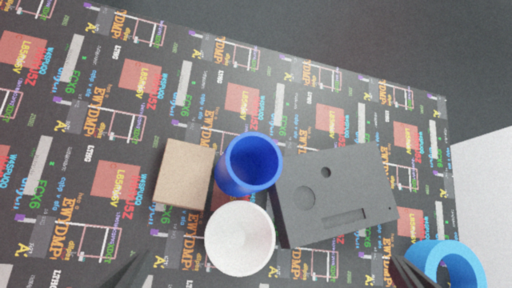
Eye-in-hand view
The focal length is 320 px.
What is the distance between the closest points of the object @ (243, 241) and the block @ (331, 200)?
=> 1.8 cm
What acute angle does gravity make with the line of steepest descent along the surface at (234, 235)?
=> 90°
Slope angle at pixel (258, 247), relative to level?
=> 53°
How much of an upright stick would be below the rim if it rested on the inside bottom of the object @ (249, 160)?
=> 8.3 cm
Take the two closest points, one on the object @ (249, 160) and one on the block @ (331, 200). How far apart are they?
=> 0.6 cm
